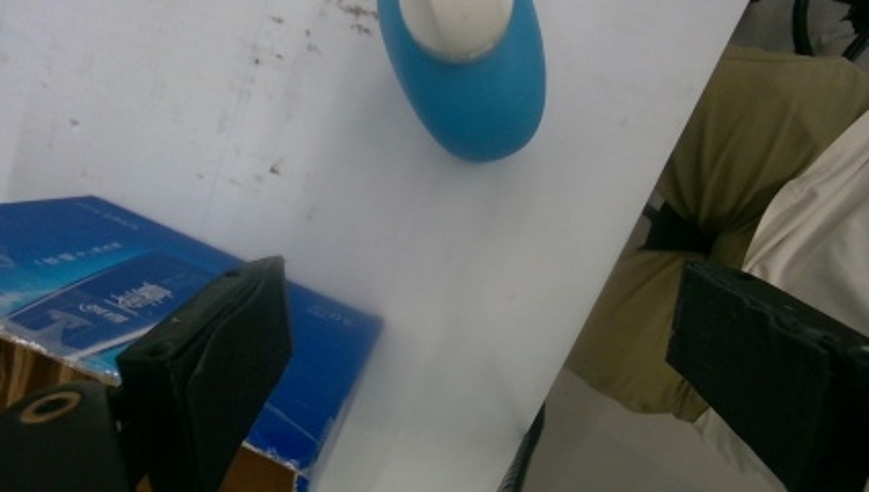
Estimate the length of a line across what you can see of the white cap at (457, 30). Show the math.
True size ≈ 2.8 cm
Opposite edges: (408, 30), (505, 30)
Apparent size = 505 - 408 = 97 px
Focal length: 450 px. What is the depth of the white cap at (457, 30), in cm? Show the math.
Distance from the camera = focal length × true size / apparent size = 450 × 2.8 / 97 = 13.0 cm
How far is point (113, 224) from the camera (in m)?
0.31
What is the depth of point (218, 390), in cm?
7.0
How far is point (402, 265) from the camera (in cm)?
33.7
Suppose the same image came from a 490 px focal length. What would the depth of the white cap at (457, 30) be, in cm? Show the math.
Distance from the camera = focal length × true size / apparent size = 490 × 2.8 / 97 = 14.1 cm
